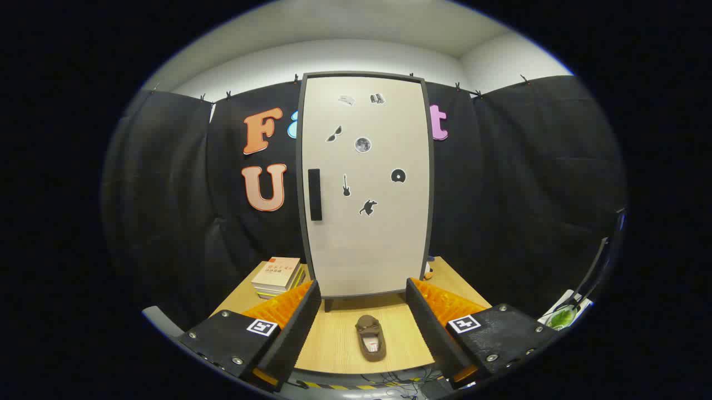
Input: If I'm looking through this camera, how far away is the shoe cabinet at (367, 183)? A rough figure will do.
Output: 0.46 meters.
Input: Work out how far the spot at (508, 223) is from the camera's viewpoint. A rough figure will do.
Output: 0.87 meters.
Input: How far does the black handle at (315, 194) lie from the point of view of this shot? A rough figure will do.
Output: 0.44 meters.
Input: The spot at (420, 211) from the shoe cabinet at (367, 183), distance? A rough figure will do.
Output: 0.18 meters.
